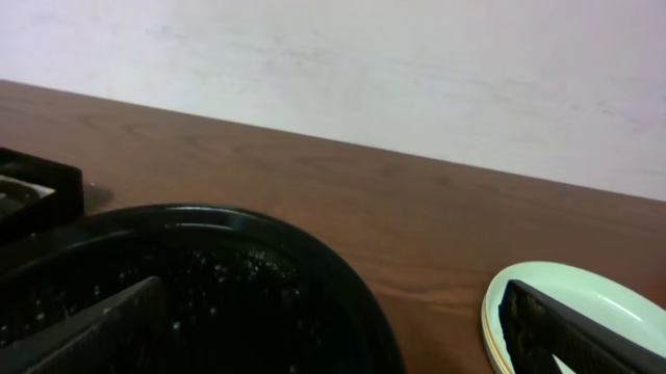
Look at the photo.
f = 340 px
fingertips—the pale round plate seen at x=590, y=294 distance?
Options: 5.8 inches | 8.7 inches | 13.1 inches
13.1 inches
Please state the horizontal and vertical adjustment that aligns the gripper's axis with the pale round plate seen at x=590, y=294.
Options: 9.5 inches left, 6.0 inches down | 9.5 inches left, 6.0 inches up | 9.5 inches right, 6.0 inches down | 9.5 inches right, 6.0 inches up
9.5 inches right, 6.0 inches down
